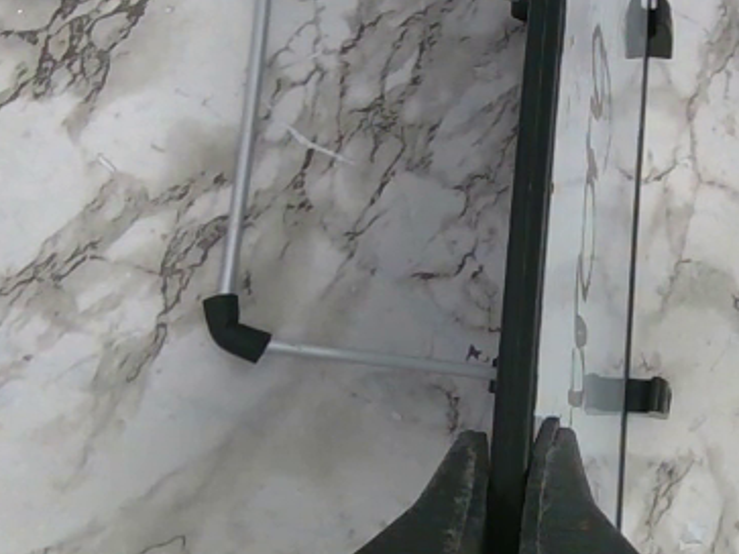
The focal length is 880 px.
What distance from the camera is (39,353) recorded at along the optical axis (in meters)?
0.281

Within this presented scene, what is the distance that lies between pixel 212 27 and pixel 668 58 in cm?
19.3

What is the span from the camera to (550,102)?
0.134 meters

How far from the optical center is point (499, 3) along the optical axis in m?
0.361

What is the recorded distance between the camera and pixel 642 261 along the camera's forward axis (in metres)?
0.362

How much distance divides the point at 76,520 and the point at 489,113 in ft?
0.665

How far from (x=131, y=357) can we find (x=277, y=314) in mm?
47

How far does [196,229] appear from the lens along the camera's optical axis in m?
0.304

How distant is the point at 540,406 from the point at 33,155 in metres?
0.214

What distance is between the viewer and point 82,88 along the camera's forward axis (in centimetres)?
30.3

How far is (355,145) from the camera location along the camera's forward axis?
0.328m

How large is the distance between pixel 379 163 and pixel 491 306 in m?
0.066

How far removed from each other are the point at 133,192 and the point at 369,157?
0.263 feet

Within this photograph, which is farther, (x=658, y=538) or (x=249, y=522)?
(x=658, y=538)

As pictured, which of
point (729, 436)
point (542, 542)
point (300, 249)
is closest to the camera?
point (542, 542)

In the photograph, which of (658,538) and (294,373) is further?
(658,538)

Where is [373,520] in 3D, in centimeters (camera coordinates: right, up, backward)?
(0.2, -8.3, -30.1)

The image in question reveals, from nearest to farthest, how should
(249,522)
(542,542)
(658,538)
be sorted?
(542,542)
(249,522)
(658,538)

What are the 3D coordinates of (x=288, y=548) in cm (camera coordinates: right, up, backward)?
(-2.5, -8.8, -29.0)

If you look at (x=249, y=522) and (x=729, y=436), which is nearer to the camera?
(x=249, y=522)

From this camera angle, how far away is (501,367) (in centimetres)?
12.6

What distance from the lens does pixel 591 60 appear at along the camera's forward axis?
17.4cm

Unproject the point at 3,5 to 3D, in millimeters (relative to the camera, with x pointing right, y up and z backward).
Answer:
(-108, 82, -301)
